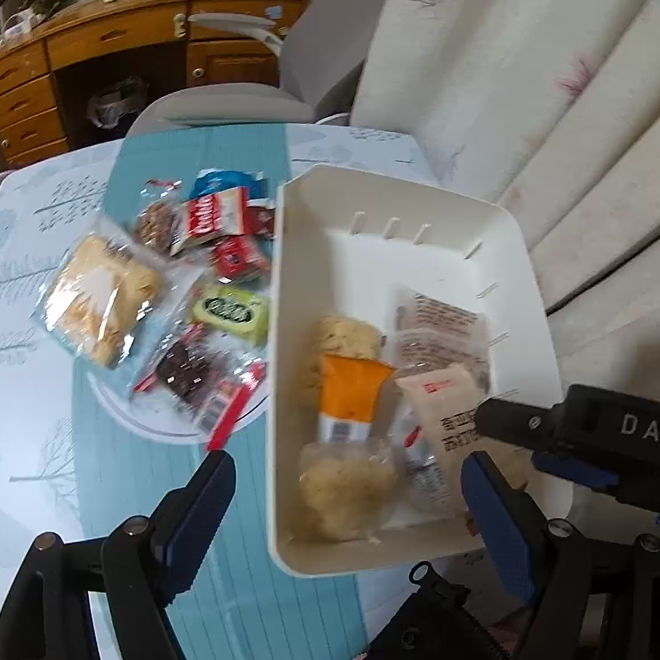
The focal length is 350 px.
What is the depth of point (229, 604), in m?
0.225
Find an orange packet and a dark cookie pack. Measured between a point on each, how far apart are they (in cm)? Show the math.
Orange packet: pixel (350, 397), depth ≈ 24.6 cm
Dark cookie pack: pixel (185, 369), depth ≈ 26.2 cm
Gap across the image ≈ 13.3 cm
Depth gap = 26.2 - 24.6 = 1.6 cm
Distance = √(gap across the image² + depth gap²) = √(13.3² + 1.6²) = 13.4 cm
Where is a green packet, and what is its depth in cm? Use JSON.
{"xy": [232, 312], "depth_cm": 28.5}
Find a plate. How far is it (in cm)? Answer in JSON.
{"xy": [131, 417], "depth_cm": 25.1}
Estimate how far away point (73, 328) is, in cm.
23.7
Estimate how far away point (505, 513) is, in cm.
8.0
